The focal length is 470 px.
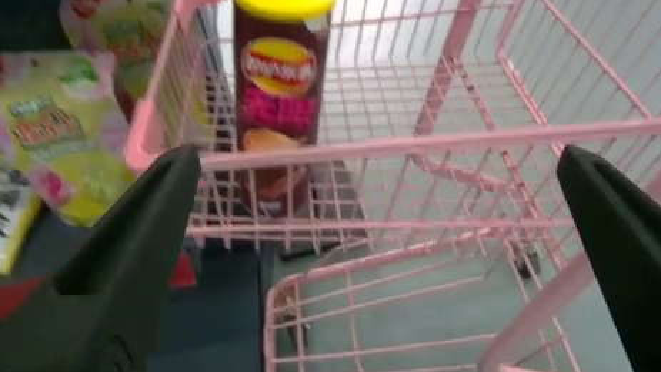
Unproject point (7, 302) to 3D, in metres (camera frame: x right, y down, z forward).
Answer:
(-0.365, 0.133, 0.542)

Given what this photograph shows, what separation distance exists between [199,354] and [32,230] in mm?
405

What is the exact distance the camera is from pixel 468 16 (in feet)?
2.07

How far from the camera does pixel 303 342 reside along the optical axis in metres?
0.92

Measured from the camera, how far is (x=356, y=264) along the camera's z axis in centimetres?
103.1

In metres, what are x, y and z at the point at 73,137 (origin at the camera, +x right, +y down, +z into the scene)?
(-0.269, -0.051, 0.496)

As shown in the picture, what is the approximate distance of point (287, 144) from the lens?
36.6 cm

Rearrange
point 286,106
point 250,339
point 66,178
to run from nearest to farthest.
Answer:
1. point 286,106
2. point 66,178
3. point 250,339

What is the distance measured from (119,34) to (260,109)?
33.7cm

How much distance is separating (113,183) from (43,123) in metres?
0.09

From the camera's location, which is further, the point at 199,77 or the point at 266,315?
the point at 266,315

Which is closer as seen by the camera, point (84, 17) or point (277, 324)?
point (84, 17)

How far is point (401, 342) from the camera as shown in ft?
3.08

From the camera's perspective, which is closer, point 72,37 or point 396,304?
point 72,37

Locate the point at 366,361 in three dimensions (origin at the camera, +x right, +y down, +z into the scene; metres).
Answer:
(0.069, 0.338, 0.907)

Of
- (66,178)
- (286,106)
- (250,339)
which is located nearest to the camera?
(286,106)

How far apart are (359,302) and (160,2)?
687 millimetres

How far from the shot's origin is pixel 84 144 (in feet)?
1.64

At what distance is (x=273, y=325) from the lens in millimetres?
882

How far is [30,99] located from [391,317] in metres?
0.75

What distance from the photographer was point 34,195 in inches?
23.07

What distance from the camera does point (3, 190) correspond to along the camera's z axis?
23.18 inches

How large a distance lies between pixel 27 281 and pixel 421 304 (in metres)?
0.71
